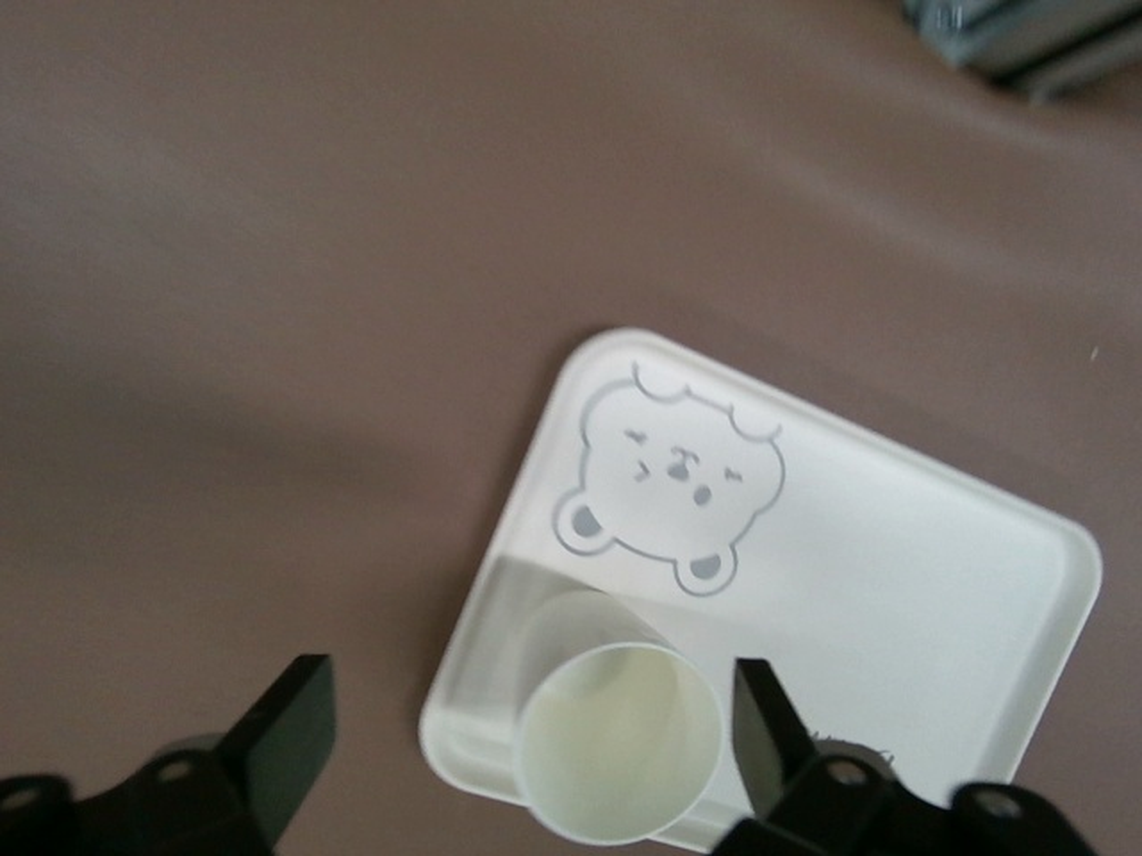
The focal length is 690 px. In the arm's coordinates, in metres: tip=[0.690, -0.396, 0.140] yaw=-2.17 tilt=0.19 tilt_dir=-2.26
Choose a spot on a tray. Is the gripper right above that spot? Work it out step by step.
Tray: at (914, 598)
Spot straight below the gripper: (492, 547)
Offset right in the picture ≈ 0.211 m
Offset up in the picture ≈ -0.043 m
Picture right, in the arm's axes = (cos(yaw), sin(yaw)) = (cos(-2.17), sin(-2.17)) = (-0.564, -0.826)
Picture up, in the arm's axes = (-sin(yaw), cos(yaw)) = (0.826, -0.564)
Move = offset right * picture right + offset up * picture up = 0.211 * (-0.564, -0.826) + (-0.043) * (0.826, -0.564) = (-0.155, -0.150) m
Goal = tip + move = (0.690, -0.396) + (-0.155, -0.150) = (0.535, -0.546) m
Distance to move = sqrt((-0.155)^2 + (-0.150)^2) = 0.216 m
Lined up (within 0.02 m)? 0.216 >= 0.02, so no
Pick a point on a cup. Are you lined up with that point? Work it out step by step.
Cup: at (620, 723)
Spot straight below the gripper: (492, 547)
Offset right in the picture ≈ 0.055 m
Offset up in the picture ≈ -0.084 m
Picture right, in the arm's axes = (cos(yaw), sin(yaw)) = (cos(-2.17), sin(-2.17)) = (-0.564, -0.826)
Picture up, in the arm's axes = (-sin(yaw), cos(yaw)) = (0.826, -0.564)
Move = offset right * picture right + offset up * picture up = 0.055 * (-0.564, -0.826) + (-0.084) * (0.826, -0.564) = (-0.100, 0.002) m
Goal = tip + move = (0.690, -0.396) + (-0.100, 0.002) = (0.590, -0.394) m
Distance to move = sqrt((-0.100)^2 + 0.002^2) = 0.100 m
Lined up (within 0.02 m)? 0.100 >= 0.02, so no
